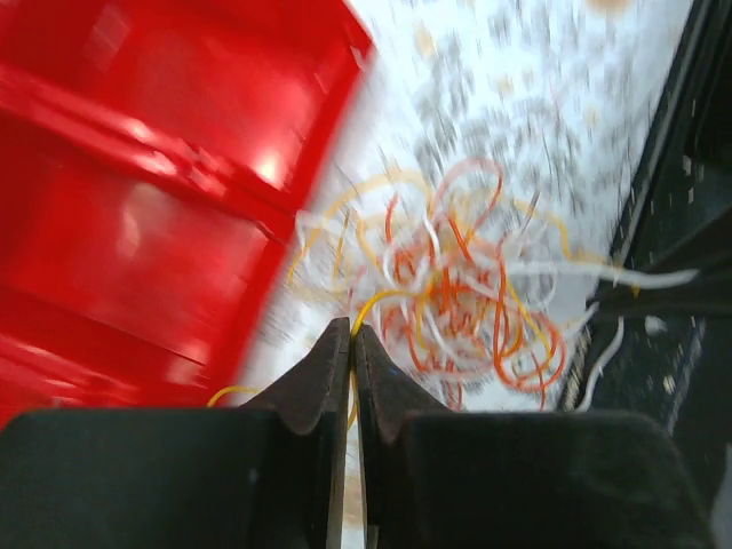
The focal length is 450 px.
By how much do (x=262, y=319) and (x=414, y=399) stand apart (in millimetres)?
230

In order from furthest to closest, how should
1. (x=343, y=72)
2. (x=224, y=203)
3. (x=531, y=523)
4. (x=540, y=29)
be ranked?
(x=540, y=29) > (x=343, y=72) > (x=224, y=203) > (x=531, y=523)

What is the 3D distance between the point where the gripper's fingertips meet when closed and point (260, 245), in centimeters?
12.5

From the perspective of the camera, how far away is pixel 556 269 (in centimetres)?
31.9

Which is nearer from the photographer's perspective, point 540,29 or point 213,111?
point 213,111

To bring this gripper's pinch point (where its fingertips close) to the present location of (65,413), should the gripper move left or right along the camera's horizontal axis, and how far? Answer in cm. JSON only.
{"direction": "left", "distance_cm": 2.1}

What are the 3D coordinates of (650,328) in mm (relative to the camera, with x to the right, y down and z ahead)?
(217, 37, 328)

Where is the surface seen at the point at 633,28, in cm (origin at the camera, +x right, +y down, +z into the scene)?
(20.1, -18.2, 32.2)

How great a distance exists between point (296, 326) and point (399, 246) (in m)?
0.089

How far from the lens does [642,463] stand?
0.103ft

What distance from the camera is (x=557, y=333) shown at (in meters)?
0.319

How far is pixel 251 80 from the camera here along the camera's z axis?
29.7 cm

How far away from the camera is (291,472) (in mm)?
41

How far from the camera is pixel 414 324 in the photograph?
12.21 inches

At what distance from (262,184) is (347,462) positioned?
0.177 m

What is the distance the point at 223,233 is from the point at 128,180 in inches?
2.75

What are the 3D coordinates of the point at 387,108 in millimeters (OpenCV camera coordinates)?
(21, -117, 307)

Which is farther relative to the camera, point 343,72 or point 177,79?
point 177,79

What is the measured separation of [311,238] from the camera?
303mm

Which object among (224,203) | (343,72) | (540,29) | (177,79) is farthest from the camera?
(540,29)

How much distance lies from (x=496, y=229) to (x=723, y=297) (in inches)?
6.03

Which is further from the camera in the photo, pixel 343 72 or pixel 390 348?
pixel 390 348

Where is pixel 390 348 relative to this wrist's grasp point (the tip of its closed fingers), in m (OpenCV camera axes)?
(0.024, 0.030, 0.160)

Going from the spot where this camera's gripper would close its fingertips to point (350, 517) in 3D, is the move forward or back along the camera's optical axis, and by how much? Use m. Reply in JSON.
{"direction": "back", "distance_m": 0.041}

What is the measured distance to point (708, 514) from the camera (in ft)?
1.087

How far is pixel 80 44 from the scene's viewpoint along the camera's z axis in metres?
0.269

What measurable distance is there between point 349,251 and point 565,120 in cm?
18.1
